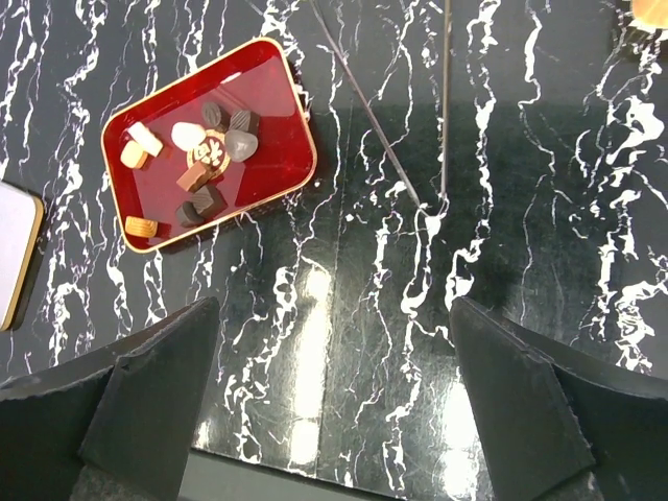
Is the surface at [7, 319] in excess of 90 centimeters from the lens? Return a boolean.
false
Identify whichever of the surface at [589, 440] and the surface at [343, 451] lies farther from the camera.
the surface at [343, 451]
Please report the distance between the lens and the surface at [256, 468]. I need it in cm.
41 centimeters
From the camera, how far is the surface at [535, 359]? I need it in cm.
9 centimeters
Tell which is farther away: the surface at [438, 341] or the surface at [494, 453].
the surface at [438, 341]
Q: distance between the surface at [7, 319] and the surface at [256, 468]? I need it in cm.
37 centimeters
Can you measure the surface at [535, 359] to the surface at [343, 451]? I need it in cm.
35 centimeters
